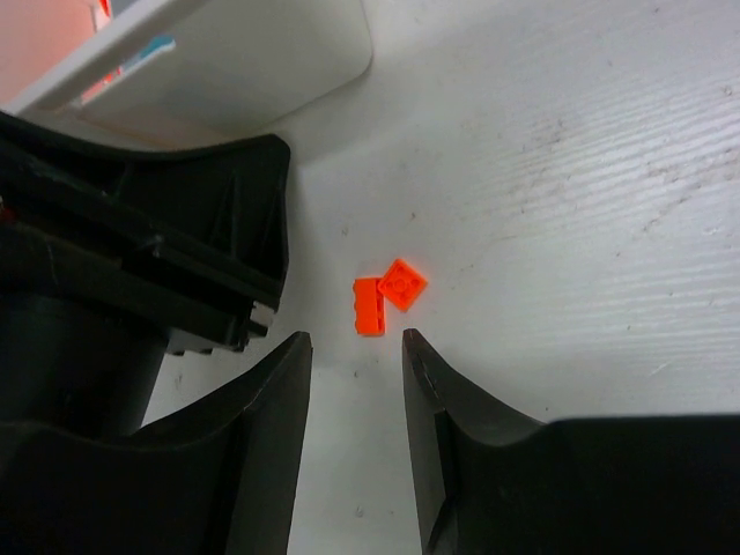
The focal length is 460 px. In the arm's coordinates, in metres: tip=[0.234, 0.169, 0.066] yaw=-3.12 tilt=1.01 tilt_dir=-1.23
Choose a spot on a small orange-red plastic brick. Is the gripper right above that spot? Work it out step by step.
Small orange-red plastic brick: at (401, 283)
Where the gripper would land: (409, 333)
Error right in the image ≈ -0.002 m
Error up in the image ≈ 0.020 m
Image right, in the arm's axes = (cos(yaw), sin(yaw)) = (cos(-3.12), sin(-3.12)) = (-1.000, -0.022)
Image up, in the arm's axes = (-sin(yaw), cos(yaw)) = (0.022, -1.000)
Move = error right × image right + error up × image up = -0.002 × (-1.000, -0.022) + 0.020 × (0.022, -1.000) = (0.002, -0.020) m
New position = tip + move = (0.234, 0.169) + (0.002, -0.020) = (0.236, 0.149) m
Length of the move = √(0.002² + (-0.020)²) = 0.02010 m
Lined up (within 0.02 m)? 0.02010 ≥ 0.02, so no
